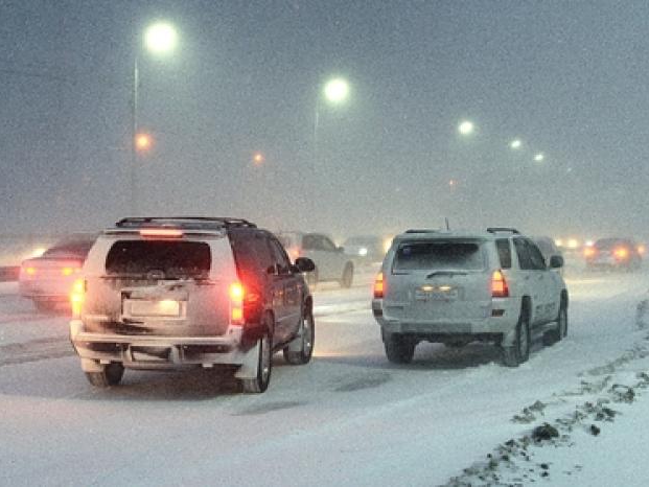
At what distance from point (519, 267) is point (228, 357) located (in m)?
5.30

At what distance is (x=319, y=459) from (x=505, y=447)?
4.42 ft

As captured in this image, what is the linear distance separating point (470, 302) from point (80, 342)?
504 centimetres

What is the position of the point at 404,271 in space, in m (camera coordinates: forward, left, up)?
(14.46, -1.05, -0.36)

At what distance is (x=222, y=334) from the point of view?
11279 millimetres

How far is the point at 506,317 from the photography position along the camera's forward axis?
14027 mm

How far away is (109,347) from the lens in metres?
11.5

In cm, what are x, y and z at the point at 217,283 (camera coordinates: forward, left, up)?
(1130, 109, -41)

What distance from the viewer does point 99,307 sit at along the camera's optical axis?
1150 cm

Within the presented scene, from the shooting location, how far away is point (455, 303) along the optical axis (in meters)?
14.0

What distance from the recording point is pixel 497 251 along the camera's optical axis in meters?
14.5

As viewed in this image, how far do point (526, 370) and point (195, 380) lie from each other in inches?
160

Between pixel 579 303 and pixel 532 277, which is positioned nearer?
pixel 532 277

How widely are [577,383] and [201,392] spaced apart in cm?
409

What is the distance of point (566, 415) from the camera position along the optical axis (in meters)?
9.33

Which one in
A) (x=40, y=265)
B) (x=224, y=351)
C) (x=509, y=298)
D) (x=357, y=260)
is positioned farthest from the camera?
(x=357, y=260)

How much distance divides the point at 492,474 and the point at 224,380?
640 cm

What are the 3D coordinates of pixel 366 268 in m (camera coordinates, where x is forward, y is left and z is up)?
(51.96, -1.97, -1.16)

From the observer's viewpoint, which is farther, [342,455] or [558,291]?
[558,291]

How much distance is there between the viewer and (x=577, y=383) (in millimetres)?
11916

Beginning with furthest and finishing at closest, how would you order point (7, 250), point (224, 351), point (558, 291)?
point (7, 250) → point (558, 291) → point (224, 351)

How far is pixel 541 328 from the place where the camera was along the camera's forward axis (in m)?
16.1

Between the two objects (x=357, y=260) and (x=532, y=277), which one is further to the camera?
(x=357, y=260)
